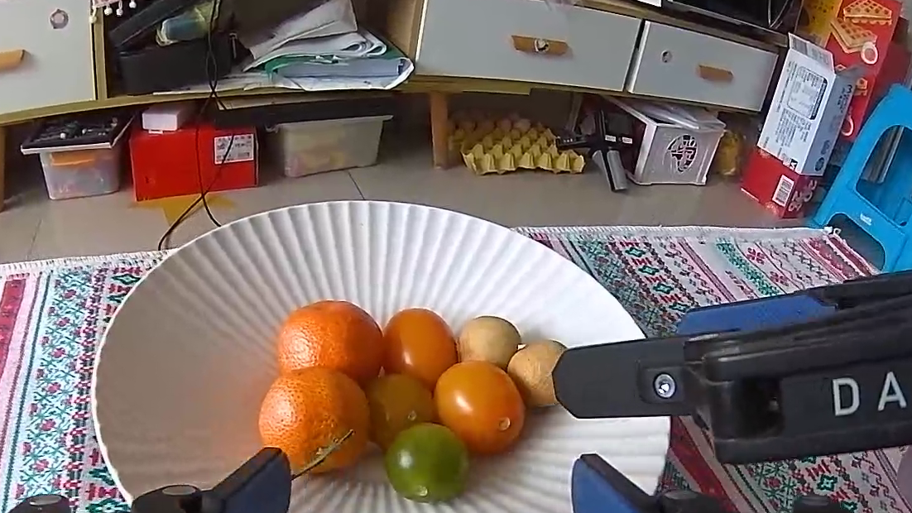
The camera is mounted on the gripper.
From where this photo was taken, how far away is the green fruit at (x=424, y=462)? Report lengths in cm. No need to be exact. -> 17
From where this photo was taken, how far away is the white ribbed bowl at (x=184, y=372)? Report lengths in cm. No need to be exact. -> 19
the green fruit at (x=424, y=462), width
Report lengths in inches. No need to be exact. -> 1
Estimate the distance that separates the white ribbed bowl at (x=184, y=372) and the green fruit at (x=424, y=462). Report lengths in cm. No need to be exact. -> 8
